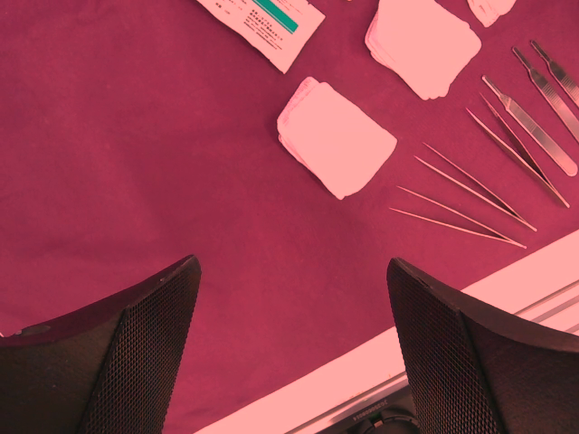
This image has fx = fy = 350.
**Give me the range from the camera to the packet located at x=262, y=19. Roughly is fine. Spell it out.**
two hundred twenty-three millimetres

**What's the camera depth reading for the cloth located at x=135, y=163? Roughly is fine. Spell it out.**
two hundred thirty-one millimetres

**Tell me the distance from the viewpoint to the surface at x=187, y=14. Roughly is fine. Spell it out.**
two hundred nineteen millimetres

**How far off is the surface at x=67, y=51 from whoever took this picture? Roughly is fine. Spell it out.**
two hundred ten millimetres

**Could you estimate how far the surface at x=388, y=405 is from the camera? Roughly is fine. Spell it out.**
three hundred thirteen millimetres

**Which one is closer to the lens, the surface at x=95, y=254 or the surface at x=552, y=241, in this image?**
the surface at x=95, y=254

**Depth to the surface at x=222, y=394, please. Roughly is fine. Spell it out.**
two hundred seventy-nine millimetres

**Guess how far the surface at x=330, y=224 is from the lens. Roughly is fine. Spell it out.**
two hundred sixty-four millimetres

